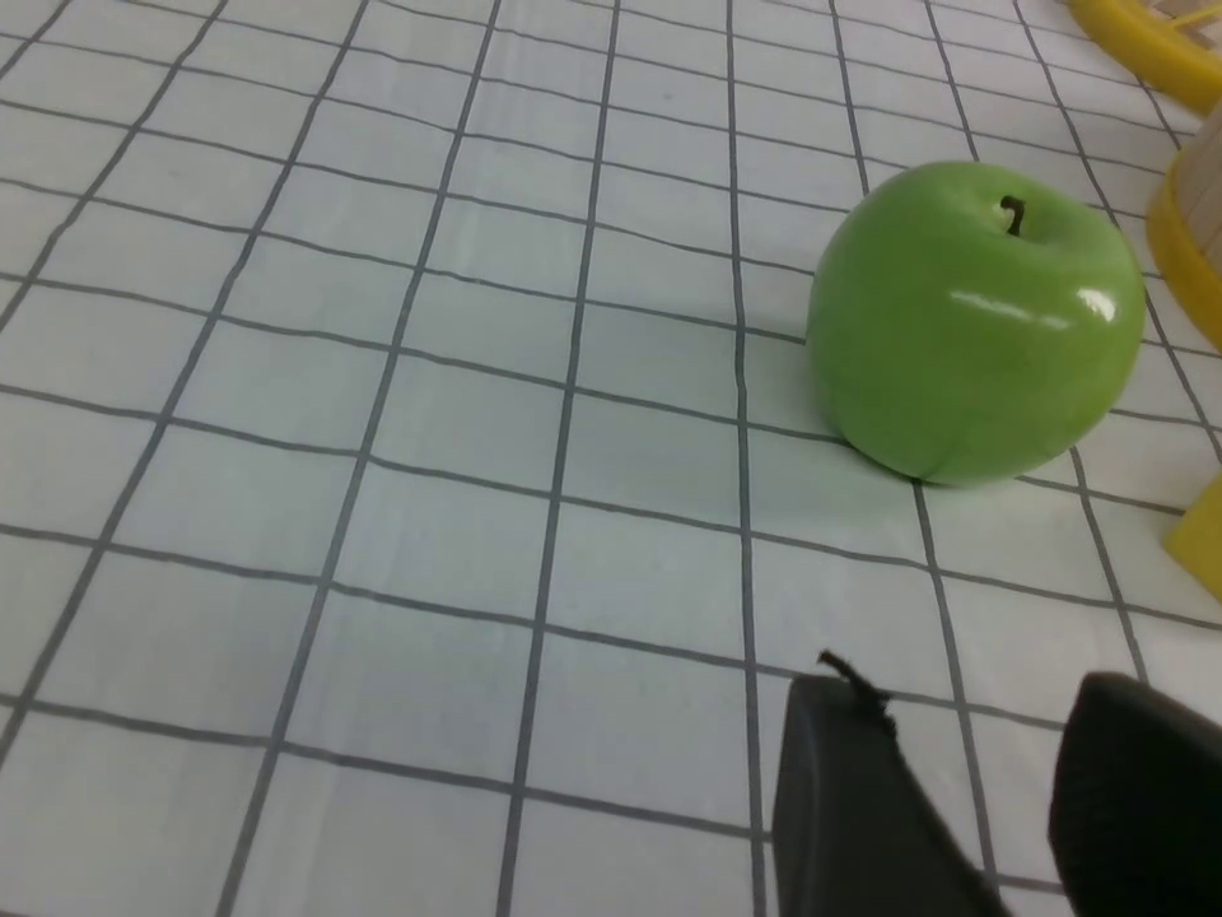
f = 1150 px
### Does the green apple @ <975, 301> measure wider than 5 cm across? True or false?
true

